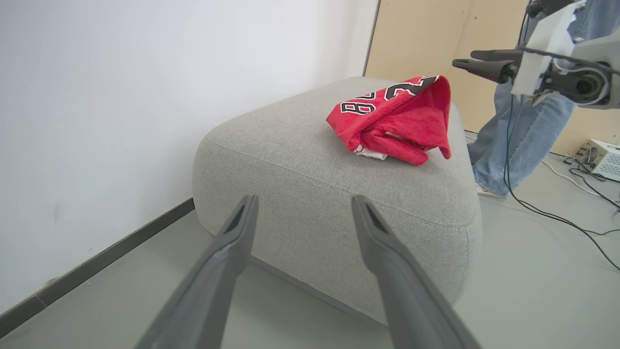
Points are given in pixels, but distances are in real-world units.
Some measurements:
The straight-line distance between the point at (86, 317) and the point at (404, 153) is 73.6 cm.
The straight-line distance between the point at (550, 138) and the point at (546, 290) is 57.7 cm.
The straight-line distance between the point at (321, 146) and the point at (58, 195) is 54.6 cm.
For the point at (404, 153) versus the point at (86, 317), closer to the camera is the point at (404, 153).
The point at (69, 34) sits 38.6 cm from the camera.
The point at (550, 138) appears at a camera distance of 86.5 cm.
